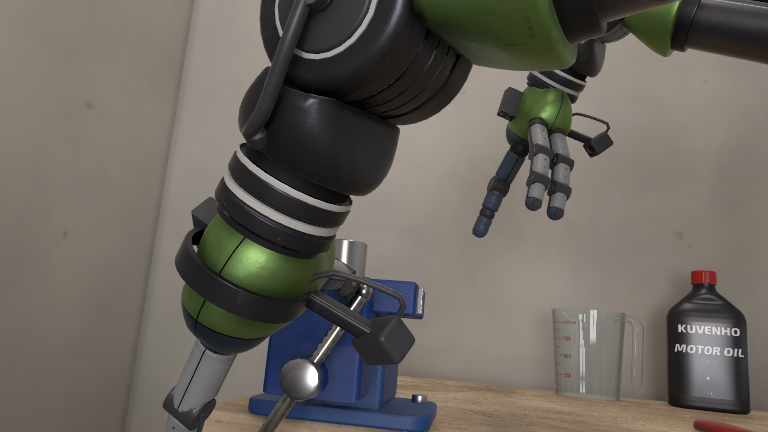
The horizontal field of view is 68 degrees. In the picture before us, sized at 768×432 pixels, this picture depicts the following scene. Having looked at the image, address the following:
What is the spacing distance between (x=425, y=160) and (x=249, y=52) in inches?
19.24

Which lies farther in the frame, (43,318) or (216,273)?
(43,318)

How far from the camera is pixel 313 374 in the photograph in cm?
39.5

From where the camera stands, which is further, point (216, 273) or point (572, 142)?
point (572, 142)

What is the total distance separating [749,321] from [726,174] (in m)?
0.278

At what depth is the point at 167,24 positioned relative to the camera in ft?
4.115

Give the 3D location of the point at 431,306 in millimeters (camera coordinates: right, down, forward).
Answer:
(94, 179, 1127)

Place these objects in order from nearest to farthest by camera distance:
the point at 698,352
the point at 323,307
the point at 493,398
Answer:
the point at 323,307, the point at 493,398, the point at 698,352

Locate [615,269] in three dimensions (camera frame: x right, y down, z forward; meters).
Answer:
(0.443, 0.102, 1.089)

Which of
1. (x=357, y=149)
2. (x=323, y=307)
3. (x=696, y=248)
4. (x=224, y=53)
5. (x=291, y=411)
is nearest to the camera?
(x=357, y=149)

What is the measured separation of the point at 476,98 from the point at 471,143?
100 mm

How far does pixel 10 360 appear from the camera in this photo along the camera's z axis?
0.873 m

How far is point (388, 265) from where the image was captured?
1157 millimetres

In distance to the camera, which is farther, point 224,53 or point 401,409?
point 224,53

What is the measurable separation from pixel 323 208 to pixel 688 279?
1021mm

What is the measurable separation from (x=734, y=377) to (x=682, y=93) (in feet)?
1.828

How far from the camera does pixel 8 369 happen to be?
2.856ft

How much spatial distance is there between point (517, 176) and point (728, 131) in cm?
41.3

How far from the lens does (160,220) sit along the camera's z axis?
1.255 meters

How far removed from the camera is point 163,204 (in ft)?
4.140

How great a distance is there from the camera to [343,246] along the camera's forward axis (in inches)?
19.67

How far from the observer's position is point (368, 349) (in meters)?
0.274

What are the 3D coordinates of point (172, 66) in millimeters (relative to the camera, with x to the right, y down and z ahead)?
(-477, -337, 1283)
